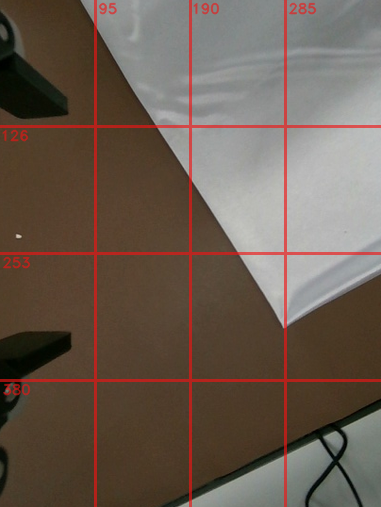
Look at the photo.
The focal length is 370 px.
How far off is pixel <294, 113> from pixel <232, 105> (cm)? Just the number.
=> 8.9
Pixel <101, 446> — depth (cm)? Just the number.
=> 63.7
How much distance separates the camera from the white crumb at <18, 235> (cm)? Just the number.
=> 62.2
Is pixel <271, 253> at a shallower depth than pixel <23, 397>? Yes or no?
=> Yes.
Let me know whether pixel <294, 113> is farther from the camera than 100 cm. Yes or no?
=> No.
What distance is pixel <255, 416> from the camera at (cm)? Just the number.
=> 58.1
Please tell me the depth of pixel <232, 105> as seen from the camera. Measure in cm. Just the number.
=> 53.1
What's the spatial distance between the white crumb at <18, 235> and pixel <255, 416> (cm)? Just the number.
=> 49.1
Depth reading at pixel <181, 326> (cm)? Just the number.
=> 58.6
